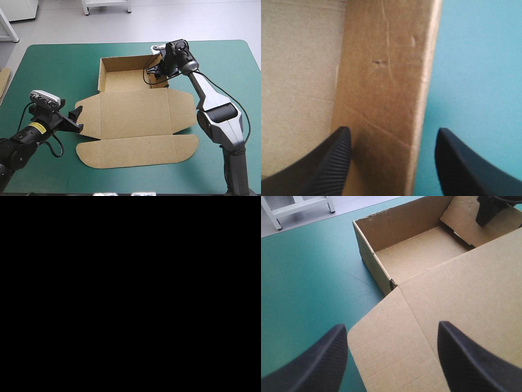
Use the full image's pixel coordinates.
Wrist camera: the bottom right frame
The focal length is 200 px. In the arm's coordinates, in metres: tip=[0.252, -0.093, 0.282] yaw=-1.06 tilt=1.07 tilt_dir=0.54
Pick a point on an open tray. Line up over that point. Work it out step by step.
Open tray: pixel (420, 253)
Where the gripper would land: (399, 384)
Error right in the picture ≈ 0.061 m
Error up in the picture ≈ 0.298 m
Picture right, in the arm's axes = (cos(yaw), sin(yaw)) = (cos(-1.06), sin(-1.06)) = (0.489, -0.872)
Picture up, in the arm's axes = (-sin(yaw), cos(yaw)) = (0.872, 0.489)
Move = error right × picture right + error up × picture up = 0.061 × (0.489, -0.872) + 0.298 × (0.872, 0.489) = (0.290, 0.093) m
New position = tip + move = (0.252, -0.093) + (0.290, 0.093) = (0.542, 0.000) m
Distance to move = √(0.290² + 0.093²) = 0.305 m
Lined up before the move (within 0.02 m)? 0.305 ≥ 0.02, so no
